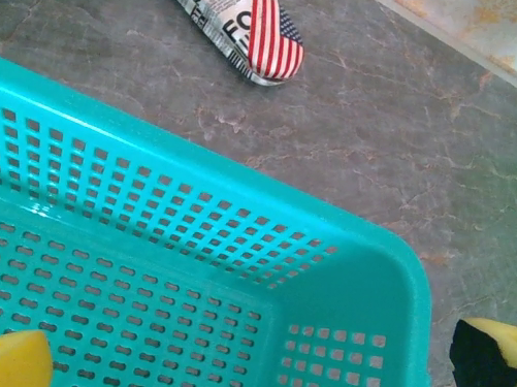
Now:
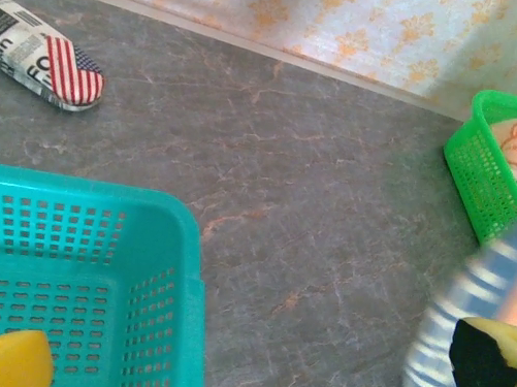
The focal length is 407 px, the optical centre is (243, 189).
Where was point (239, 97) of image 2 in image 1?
[438, 107]
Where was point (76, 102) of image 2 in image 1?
[269, 75]
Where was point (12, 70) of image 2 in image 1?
[205, 21]
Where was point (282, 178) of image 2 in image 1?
[471, 220]
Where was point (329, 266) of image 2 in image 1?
hidden
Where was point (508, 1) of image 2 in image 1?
out of view
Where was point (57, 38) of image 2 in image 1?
out of view
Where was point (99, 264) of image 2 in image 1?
[262, 286]
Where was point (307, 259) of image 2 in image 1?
hidden
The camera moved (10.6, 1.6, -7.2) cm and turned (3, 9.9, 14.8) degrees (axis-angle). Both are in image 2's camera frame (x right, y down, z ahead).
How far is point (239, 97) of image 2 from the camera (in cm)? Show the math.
Match in image 1: (438, 107)
Lens distortion: small
With the camera's turn undone = (438, 107) rotated by (-3, -9.9, -14.8) degrees = (334, 98)
Shift in x = 334 − 239 = 95 px
Pixels from centre = 334 − 243 = 91 px
Depth = (focal length × move right − pixels from centre × move ahead) / shift = (407 × 10.6 − 91 × (-7.2)) / 95 = (4314.2 − (-655.2)) / 95 = 4969.4 / 95 = 52.3 cm
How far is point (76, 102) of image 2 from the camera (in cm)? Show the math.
Match in image 1: (269, 75)
Lens distortion: small
With the camera's turn undone = (269, 75) rotated by (-3, -9.9, -14.8) degrees = (172, 103)
Shift in x = 172 − 76 = 96 px
Pixels from centre = 172 − 243 = -71 px
Depth = (focal length × move right − pixels from centre × move ahead) / shift = (407 × 10.6 − (-71) × (-7.2)) / 96 = (4314.2 − 511.2) / 96 = 3803 / 96 = 39.6 cm
